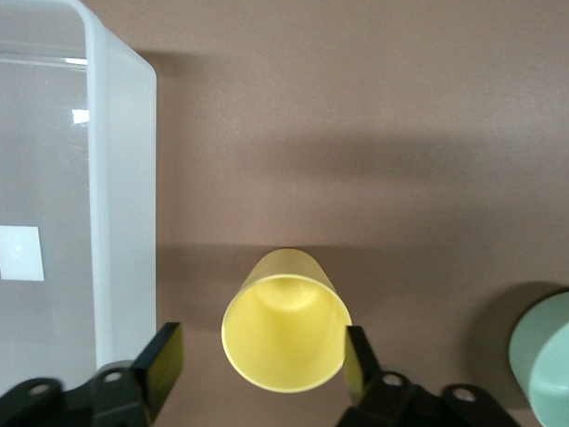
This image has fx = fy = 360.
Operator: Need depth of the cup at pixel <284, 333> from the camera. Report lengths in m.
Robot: 0.272 m
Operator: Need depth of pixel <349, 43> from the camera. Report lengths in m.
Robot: 0.253 m
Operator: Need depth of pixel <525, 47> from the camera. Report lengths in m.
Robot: 0.252 m
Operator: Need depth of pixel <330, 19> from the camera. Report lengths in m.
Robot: 0.250 m
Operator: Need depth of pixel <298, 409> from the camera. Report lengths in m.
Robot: 0.316 m
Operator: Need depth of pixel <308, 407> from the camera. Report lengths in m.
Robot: 0.315 m
